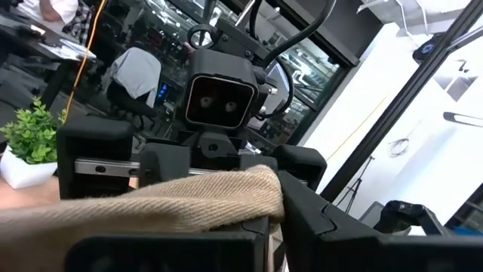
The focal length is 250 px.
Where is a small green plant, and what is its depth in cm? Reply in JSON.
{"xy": [31, 132], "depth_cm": 47.3}
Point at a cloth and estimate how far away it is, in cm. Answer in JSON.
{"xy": [149, 210], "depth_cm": 6.7}
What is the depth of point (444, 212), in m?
3.022
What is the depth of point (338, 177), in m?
0.728
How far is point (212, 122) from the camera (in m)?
0.191
